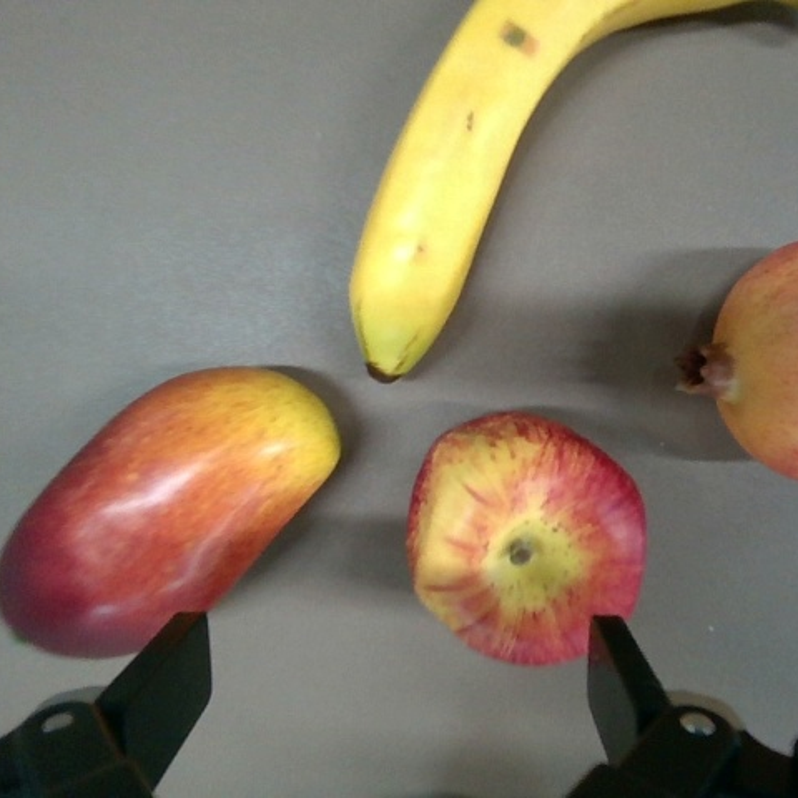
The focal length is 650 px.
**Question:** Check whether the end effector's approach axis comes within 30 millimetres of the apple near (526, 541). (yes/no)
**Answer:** no

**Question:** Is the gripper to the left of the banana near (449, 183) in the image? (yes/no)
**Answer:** yes

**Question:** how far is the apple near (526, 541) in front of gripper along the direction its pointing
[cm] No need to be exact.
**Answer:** around 1 centimetre

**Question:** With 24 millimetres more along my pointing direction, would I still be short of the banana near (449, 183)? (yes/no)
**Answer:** yes

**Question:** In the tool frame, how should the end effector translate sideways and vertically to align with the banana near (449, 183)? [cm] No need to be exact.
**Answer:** 1 centimetre right / 13 centimetres up

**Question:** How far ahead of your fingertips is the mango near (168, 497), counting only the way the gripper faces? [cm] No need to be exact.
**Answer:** around 2 centimetres

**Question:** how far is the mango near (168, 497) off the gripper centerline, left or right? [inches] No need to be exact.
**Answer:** 3 inches left

